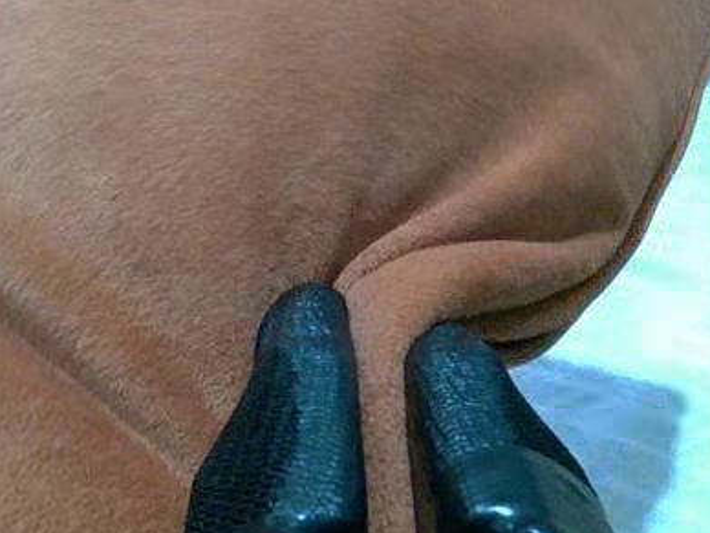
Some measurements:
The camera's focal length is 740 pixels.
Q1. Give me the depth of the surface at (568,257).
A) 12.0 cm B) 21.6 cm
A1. A)

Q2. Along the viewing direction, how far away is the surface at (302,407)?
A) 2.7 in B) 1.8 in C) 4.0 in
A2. A)

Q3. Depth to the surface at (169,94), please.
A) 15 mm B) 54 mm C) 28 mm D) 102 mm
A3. D)

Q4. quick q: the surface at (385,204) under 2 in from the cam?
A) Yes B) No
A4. B)

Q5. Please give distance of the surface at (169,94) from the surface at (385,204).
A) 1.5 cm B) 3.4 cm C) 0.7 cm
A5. B)

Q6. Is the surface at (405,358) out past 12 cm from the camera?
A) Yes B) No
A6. B)

